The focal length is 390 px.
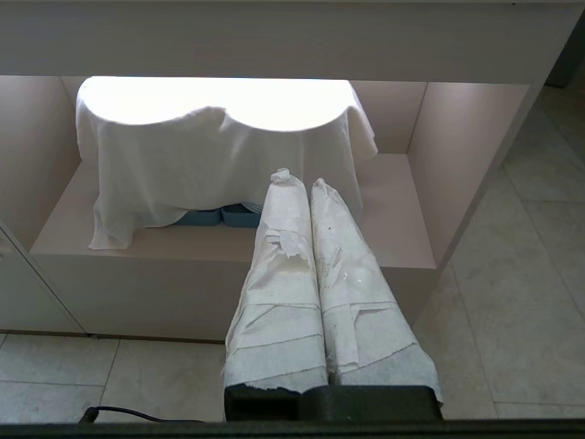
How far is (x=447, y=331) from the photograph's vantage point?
113.1 centimetres

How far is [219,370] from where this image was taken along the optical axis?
1.030 meters

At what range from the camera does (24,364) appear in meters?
1.017

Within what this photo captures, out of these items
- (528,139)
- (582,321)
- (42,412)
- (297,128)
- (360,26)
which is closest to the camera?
(360,26)

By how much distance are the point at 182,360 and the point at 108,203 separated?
50.8cm

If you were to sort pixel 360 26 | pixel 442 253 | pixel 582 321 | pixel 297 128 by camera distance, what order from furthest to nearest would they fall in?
pixel 582 321 → pixel 442 253 → pixel 297 128 → pixel 360 26

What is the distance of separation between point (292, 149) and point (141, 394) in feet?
2.490

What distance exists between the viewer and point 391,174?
95.0cm

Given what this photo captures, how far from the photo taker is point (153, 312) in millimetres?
944

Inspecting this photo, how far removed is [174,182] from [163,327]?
458 millimetres

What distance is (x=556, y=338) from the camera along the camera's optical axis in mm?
1141

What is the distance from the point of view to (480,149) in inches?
23.66

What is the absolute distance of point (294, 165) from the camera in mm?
677

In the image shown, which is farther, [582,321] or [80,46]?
[582,321]

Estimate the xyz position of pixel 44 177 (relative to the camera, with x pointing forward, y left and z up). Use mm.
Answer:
(811, 530, 89)

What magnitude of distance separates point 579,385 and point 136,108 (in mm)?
1264

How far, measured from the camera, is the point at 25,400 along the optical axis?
0.964 m

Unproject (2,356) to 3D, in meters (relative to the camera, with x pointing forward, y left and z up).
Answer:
(1.028, 0.794, -0.374)

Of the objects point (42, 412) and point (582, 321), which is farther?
point (582, 321)

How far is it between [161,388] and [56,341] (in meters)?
0.337

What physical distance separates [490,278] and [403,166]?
538 millimetres

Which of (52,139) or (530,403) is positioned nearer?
(52,139)

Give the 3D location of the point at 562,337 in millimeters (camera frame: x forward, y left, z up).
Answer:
(1146, -764, -335)
